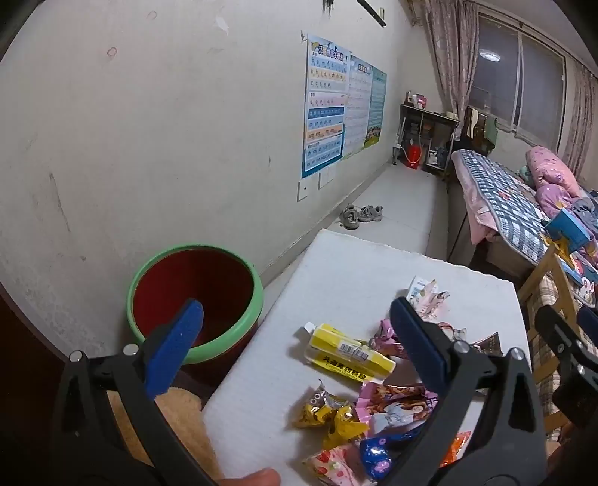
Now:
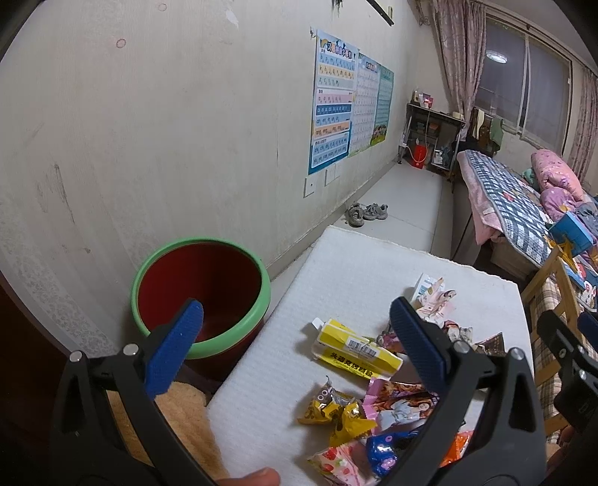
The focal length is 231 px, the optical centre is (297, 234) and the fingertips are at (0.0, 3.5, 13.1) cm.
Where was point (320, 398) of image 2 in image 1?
[312, 402]
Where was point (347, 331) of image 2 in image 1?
[339, 335]
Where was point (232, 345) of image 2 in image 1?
[225, 350]
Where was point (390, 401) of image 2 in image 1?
[383, 404]
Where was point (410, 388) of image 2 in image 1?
[403, 391]
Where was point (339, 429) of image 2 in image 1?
[331, 432]
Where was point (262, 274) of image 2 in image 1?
[254, 280]
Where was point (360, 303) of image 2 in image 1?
[352, 307]
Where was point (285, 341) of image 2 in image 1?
[278, 346]
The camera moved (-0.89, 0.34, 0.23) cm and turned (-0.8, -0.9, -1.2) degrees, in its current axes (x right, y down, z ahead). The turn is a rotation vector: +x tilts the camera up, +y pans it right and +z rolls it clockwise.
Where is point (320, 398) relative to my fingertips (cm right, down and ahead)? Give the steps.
Match in image 1: (312, 402)
Lens distortion: too large to triangulate
Depth by eye ≈ 21.3 cm
Right of the camera ≈ 2.6 cm
Down from the camera ≈ 18.7 cm
Offset = (right, down, depth) − fingertips = (2.6, 18.7, 21.3) − (0.0, 3.5, 13.1) = (2.6, 15.2, 8.2) cm
If I closed now, would that point be between the fingertips? no
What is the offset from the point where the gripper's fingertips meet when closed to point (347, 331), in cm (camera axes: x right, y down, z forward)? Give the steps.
Match in image 1: (339, 335)
Lens distortion: small
With the camera's turn undone = (339, 335) rotated by (0.8, 0.9, 1.2) degrees = (340, 332)
Disparity in x = 340 − 347 = -7 px, too small to triangulate
Depth by eye ≈ 27.2 cm
Right of the camera ≈ 6.4 cm
Down from the camera ≈ 12.4 cm
Offset = (right, down, depth) − fingertips = (6.4, 12.4, 27.2) − (0.0, 3.5, 13.1) = (6.4, 8.9, 14.1) cm
If I closed now, would that point be between the fingertips? no
